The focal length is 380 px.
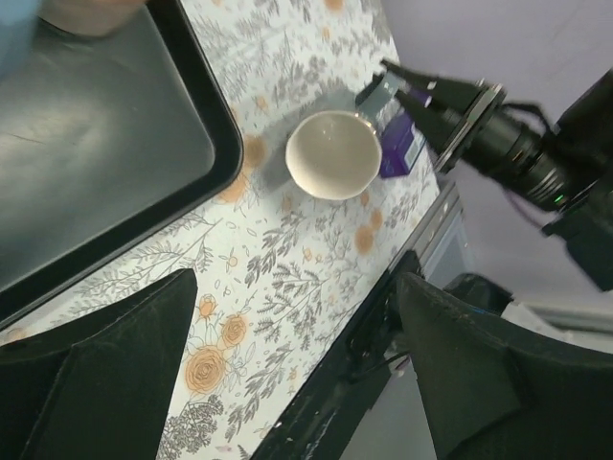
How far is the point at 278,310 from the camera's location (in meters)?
0.389

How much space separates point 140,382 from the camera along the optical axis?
9.9 centimetres

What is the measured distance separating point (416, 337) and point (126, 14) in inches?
11.04

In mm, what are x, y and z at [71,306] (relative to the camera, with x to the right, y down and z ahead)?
(-156, 50, 256)

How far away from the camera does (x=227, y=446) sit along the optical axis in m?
0.344

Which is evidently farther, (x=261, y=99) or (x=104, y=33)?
(x=261, y=99)

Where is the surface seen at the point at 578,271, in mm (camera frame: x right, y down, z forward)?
(491, 67, 651)

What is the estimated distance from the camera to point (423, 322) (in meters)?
0.117

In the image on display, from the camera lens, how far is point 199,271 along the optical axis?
0.326 metres

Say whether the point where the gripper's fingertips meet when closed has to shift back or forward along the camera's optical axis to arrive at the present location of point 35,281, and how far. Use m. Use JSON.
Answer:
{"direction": "forward", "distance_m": 0.086}

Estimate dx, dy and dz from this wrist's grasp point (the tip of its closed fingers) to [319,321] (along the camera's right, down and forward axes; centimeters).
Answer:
(2.5, 8.3, 28.4)

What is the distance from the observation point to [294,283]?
0.406 meters

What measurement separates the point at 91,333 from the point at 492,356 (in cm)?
8.6

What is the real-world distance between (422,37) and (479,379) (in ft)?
1.965

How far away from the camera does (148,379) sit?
4.10 inches

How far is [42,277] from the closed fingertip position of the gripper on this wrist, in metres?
0.186

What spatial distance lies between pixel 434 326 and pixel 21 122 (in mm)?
269

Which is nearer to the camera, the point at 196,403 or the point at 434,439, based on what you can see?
the point at 434,439

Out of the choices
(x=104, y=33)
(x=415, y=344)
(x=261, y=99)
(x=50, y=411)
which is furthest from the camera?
(x=261, y=99)

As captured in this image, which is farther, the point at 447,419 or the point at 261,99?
the point at 261,99

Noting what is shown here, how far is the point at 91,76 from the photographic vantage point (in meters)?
0.264

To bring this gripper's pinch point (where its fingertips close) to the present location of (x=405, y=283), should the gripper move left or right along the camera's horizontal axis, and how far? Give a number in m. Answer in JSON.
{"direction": "right", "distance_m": 0.040}

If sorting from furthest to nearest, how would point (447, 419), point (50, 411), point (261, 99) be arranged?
point (261, 99) → point (447, 419) → point (50, 411)

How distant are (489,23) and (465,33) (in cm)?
3.2

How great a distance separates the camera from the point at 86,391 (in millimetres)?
74

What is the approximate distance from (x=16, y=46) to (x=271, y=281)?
266 millimetres

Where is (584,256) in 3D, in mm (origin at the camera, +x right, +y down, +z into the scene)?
(240, 19, 312)
